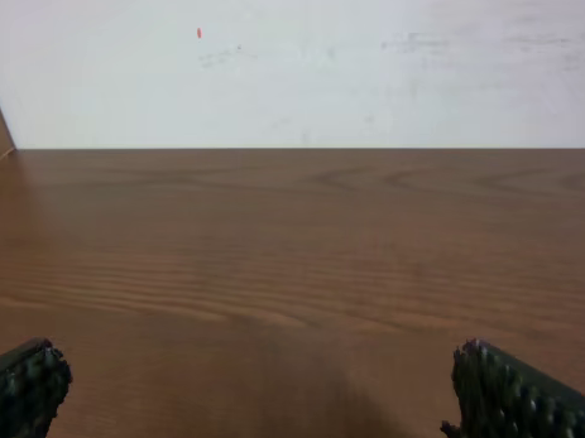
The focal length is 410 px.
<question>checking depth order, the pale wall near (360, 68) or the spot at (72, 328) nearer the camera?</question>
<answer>The spot at (72, 328).</answer>
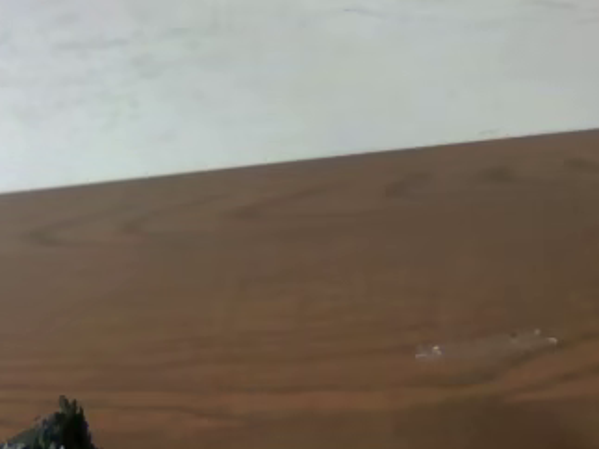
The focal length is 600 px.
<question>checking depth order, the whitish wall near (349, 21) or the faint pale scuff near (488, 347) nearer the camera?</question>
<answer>The faint pale scuff.</answer>
